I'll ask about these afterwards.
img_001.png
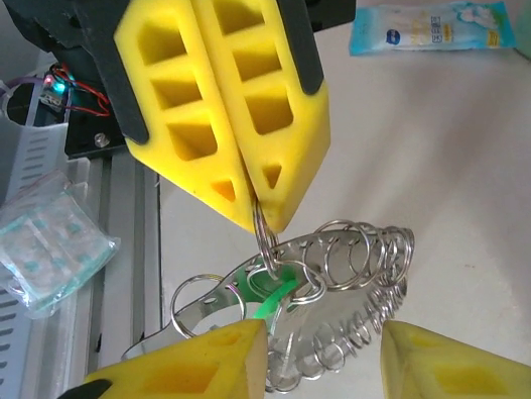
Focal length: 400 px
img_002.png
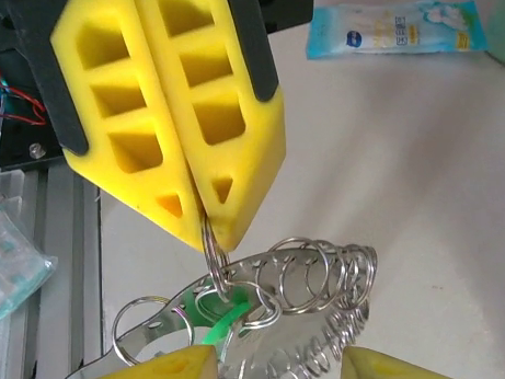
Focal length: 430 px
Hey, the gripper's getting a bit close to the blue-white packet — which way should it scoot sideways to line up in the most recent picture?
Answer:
Right.
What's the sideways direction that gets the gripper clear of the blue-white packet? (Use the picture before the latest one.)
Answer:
Left.
